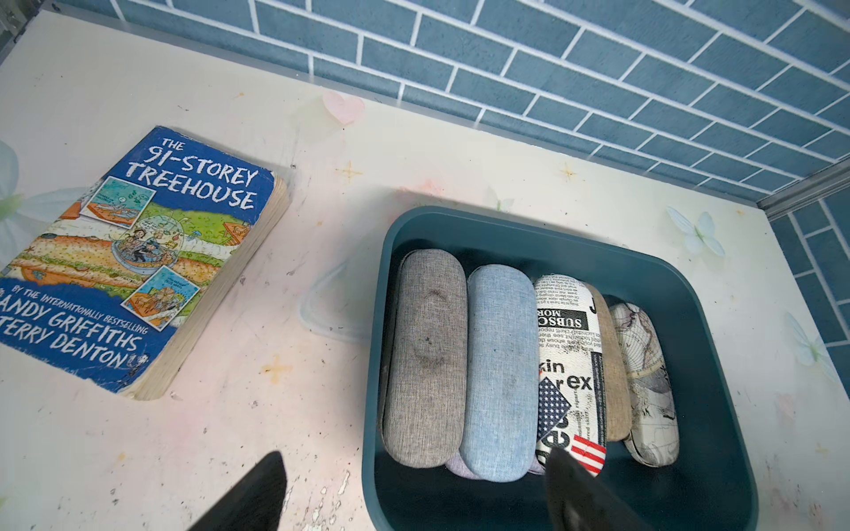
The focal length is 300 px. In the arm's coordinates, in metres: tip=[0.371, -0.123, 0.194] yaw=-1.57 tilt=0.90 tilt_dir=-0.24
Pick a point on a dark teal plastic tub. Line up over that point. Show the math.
Dark teal plastic tub: at (697, 493)
Going straight down, the gripper lands at: (366, 433)
Gap right in the picture ~ 0.319 m
Gap up in the picture ~ -0.053 m
Picture right, in the arm's axes = (cos(yaw), sin(yaw)) = (cos(-1.57), sin(-1.57)) = (0.001, -1.000)
Picture up, in the arm's axes = (-sin(yaw), cos(yaw)) = (1.000, 0.001)
Move = gap right * picture right + gap up * picture up = 0.319 * (0.001, -1.000) + (-0.053) * (1.000, 0.001) = (-0.053, -0.319) m
New position = tip + move = (0.371, -0.123) + (-0.053, -0.319) = (0.318, -0.442) m
Distance to move = sqrt((-0.053)**2 + (-0.319)**2) = 0.323 m
Already lined up (within 0.02 m)? 0.323 >= 0.02, so no
